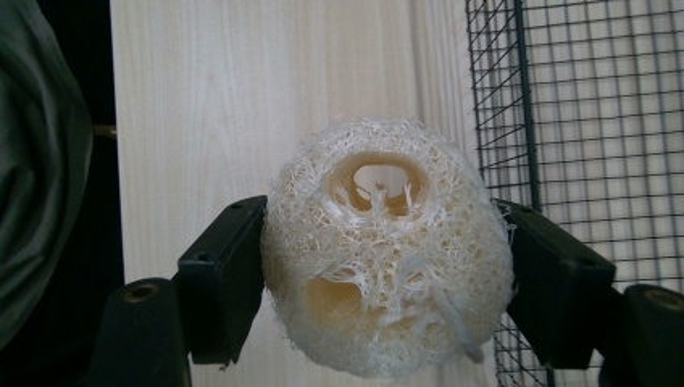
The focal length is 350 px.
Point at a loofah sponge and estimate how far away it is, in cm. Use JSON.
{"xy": [387, 263], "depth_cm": 7.8}
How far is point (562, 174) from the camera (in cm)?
22.4
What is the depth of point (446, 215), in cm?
7.8
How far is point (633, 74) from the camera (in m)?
0.225
